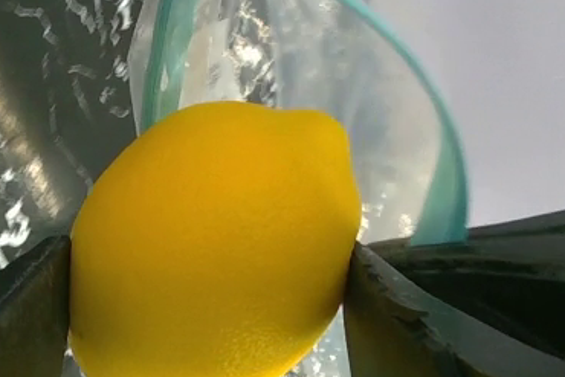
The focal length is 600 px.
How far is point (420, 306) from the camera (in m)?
0.099
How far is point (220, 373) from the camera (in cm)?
12.7
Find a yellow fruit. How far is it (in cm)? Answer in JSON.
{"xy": [213, 235], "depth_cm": 12.3}
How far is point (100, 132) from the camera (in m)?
0.334
